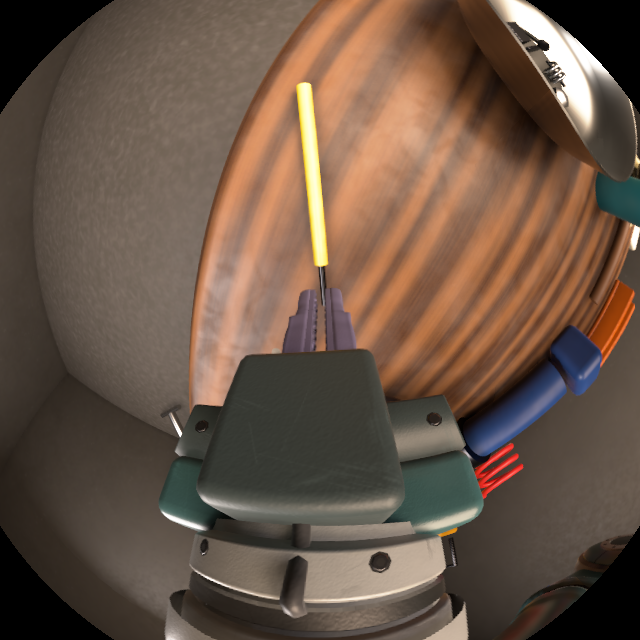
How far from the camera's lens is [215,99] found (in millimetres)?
562

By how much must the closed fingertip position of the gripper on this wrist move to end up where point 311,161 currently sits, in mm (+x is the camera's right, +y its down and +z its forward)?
(-7, -105, -23)

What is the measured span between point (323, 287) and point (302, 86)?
0.583 feet

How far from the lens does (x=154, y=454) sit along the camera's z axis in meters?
1.585

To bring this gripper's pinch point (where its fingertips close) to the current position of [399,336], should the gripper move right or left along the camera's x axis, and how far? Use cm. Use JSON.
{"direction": "right", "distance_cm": 8.7}

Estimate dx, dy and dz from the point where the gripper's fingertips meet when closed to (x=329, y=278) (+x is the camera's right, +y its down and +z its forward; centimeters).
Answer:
(0.8, -2.3, 4.0)

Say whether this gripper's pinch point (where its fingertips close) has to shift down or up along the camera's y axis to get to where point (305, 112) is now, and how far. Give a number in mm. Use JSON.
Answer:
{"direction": "up", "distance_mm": 142}

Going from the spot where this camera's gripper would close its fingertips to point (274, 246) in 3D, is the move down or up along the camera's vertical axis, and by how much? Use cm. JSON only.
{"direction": "up", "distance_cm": 5.0}

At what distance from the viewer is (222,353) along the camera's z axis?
25.7 cm

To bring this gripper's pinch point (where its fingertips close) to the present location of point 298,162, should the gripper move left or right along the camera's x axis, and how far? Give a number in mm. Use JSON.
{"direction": "left", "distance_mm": 18}

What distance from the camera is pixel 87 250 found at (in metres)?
0.862

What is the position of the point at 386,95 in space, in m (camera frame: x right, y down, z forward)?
(0.055, -0.186, 0.119)

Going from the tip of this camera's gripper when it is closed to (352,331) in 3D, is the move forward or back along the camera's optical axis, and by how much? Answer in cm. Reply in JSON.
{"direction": "back", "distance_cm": 5.5}

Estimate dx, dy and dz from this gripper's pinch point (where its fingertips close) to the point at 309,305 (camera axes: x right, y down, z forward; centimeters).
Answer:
(-0.7, 0.6, -2.6)

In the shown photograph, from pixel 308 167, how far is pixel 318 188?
0.019 metres

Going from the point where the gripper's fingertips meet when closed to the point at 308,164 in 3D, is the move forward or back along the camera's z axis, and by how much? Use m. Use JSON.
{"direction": "back", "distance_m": 0.021}

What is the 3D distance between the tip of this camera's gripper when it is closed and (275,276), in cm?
6.3

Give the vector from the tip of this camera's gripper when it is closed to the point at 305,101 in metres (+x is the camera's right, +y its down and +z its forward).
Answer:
(-0.012, -0.151, -0.050)

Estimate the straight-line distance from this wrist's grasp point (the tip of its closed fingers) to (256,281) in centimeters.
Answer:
7.7
